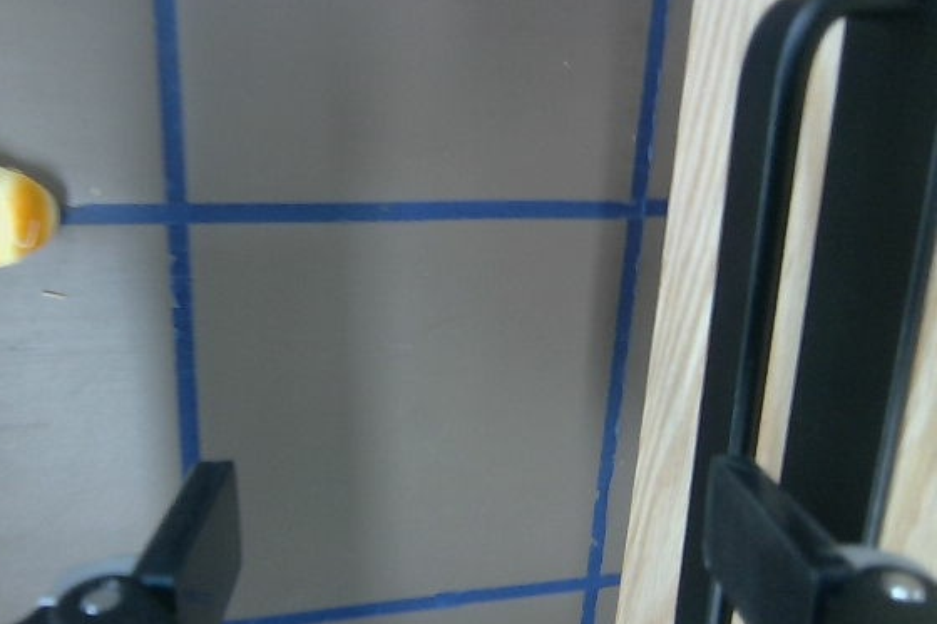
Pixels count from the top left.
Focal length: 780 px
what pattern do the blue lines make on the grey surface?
a grid
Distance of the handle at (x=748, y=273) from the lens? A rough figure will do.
The handle at (x=748, y=273) is at a depth of 160 millimetres.
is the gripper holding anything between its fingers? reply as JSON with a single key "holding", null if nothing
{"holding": null}
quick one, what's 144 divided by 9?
144 divided by 9 is 16.
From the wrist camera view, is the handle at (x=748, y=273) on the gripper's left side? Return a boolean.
False
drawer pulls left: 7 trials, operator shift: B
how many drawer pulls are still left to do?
7 trials
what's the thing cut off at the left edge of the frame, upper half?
It's a rounded yellow and orange object, only partly in view, so I can't tell exactly what it is.
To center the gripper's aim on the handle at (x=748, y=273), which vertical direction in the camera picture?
In the camera picture, the jaws need to travel toward the handle at (x=748, y=273) by going up.
